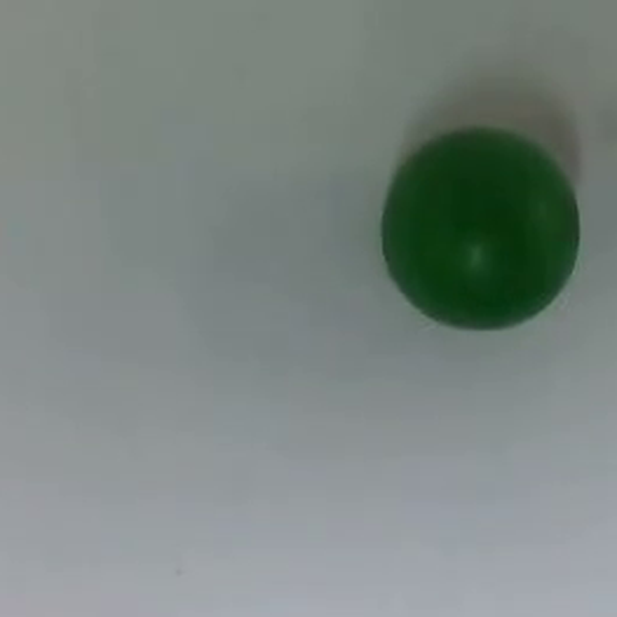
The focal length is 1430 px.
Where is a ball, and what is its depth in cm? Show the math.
Location: (482, 226)
Opposite edges: (480, 127), (480, 329)
Apparent span = 329 - 127 = 202 px
Physical span ≈ 4.3 cm
Depth = focal length · physical span / apparent span = 1430 · 4.3 / 202 = 30.4 cm
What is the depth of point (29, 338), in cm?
30.8
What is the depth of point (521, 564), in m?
0.341
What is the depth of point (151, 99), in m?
0.318
